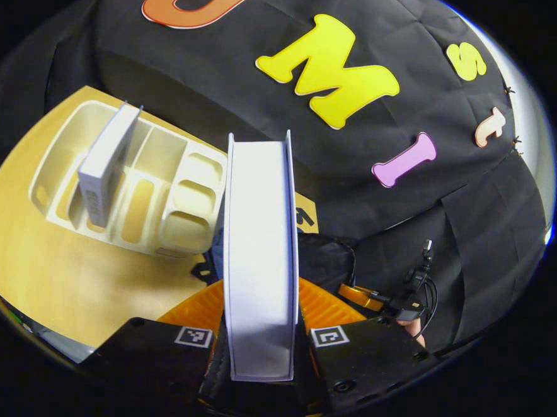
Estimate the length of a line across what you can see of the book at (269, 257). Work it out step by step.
Real size ≈ 4.0 cm
Opposite edges: (223, 257), (297, 257)
Size in pixels = 297 - 223 = 74 px
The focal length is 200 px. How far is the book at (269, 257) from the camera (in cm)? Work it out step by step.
Distance = focal length × real size / size in pixels = 200 × 4.0 / 74 = 10.8 cm
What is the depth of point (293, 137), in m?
0.64
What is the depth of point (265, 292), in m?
0.10
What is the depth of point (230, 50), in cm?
38.4
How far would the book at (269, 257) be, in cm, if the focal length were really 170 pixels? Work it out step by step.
Distance = focal length × real size / size in pixels = 170 × 4.0 / 74 = 9.2 cm
